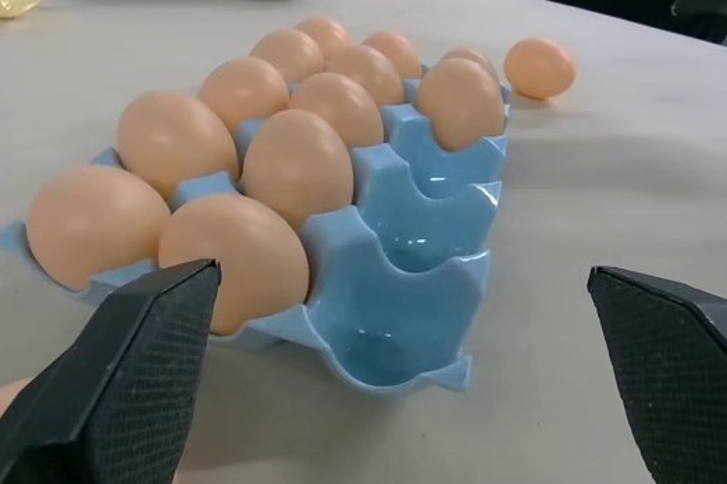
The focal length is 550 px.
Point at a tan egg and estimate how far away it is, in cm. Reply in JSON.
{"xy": [95, 220], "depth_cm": 15.3}
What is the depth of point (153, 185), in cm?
18.7
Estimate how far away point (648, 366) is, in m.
0.084
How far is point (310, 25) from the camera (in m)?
0.313
